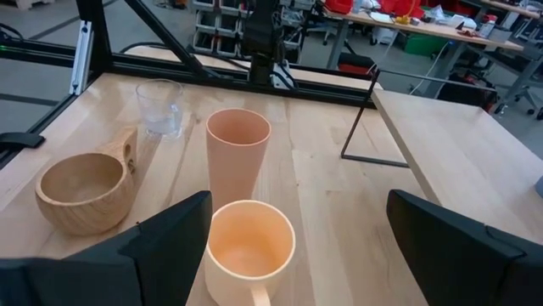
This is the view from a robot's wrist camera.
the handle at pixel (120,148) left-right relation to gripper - left
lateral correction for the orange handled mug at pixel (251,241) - left: 36 mm
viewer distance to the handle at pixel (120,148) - 354 mm
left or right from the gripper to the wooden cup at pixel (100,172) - left
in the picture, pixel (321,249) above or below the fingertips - below
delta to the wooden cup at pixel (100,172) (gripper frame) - left: 234 mm; down: 90 mm; forward: 224 mm
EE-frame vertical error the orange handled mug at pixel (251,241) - down: 151 mm
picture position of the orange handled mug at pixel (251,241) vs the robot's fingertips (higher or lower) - lower
